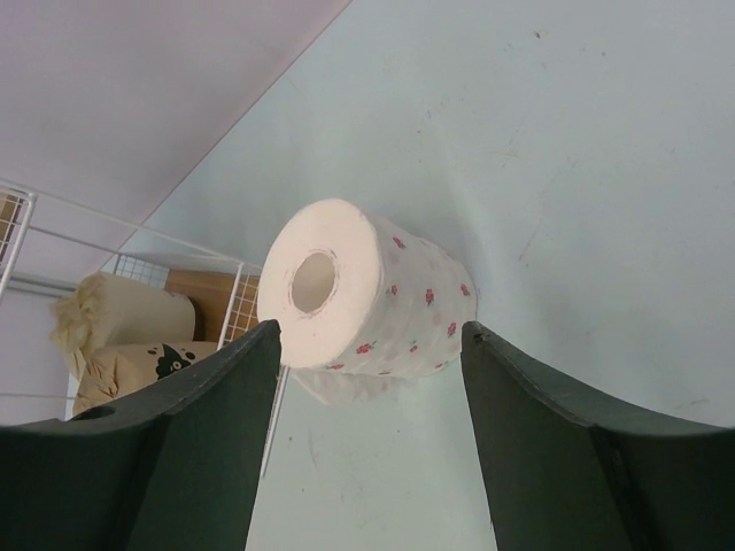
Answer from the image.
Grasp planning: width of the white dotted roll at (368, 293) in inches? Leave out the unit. 5.8
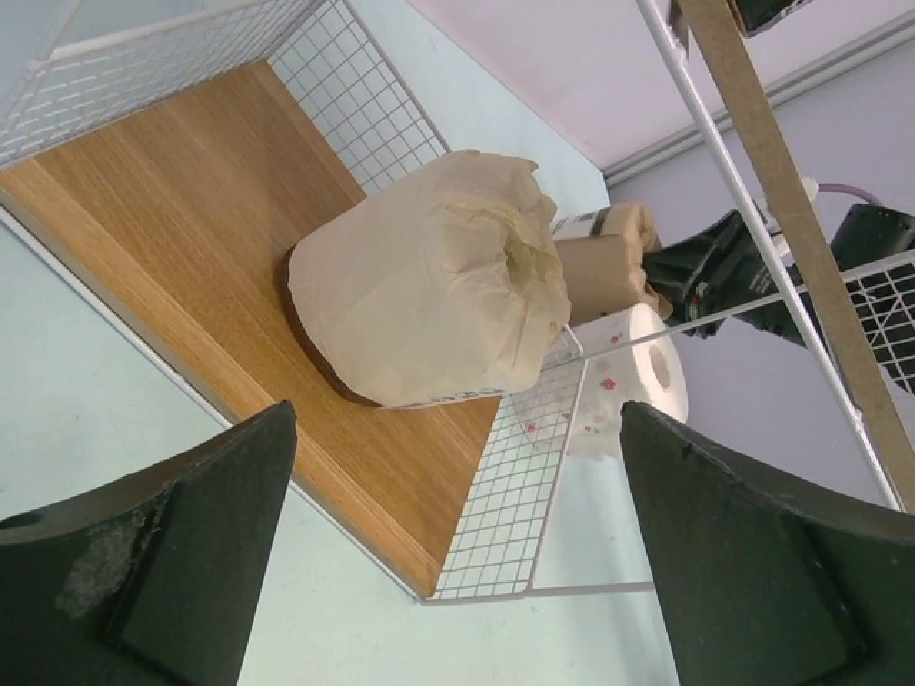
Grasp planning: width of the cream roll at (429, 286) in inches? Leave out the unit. 5.5
